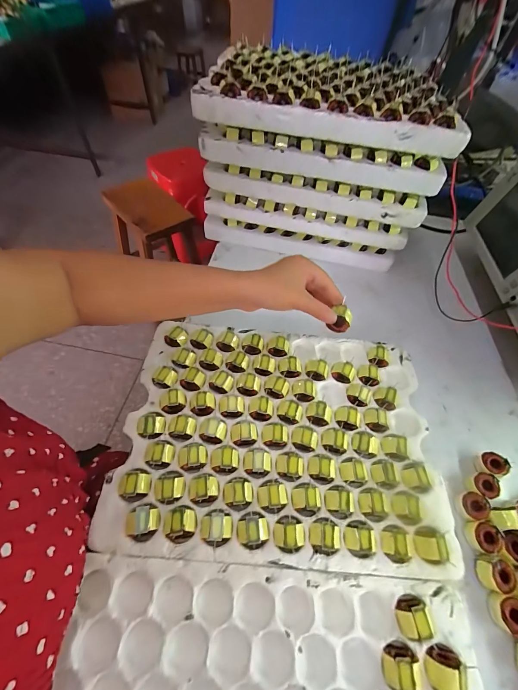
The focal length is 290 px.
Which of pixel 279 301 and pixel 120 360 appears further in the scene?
pixel 120 360

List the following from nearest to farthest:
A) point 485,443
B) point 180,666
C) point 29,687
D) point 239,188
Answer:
1. point 29,687
2. point 180,666
3. point 485,443
4. point 239,188

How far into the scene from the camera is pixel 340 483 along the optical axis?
1.074ft

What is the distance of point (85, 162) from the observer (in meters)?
1.99

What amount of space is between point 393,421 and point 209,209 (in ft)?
1.60

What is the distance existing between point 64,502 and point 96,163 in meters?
2.63

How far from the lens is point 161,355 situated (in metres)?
0.40

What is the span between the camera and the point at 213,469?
32.9 centimetres

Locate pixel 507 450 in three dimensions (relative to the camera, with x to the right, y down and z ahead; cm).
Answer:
(34.2, 14.6, 39.3)

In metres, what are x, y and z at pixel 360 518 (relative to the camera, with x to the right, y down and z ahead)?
(0.110, 0.188, 0.310)

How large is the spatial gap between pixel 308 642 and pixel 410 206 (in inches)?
22.81

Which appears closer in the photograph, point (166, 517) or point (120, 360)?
point (166, 517)

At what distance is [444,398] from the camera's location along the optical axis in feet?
1.43

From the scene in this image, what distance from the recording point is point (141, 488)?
0.30 meters

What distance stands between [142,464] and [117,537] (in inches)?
2.73

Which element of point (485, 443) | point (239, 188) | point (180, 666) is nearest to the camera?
point (180, 666)

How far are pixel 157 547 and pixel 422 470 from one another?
0.984ft

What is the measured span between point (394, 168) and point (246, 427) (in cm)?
42.6

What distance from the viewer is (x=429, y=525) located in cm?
31.3

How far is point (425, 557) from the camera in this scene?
291mm

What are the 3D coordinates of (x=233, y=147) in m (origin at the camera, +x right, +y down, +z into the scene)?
(-0.039, -0.307, 0.443)

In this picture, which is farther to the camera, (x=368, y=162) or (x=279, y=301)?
(x=368, y=162)

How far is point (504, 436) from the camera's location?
403mm
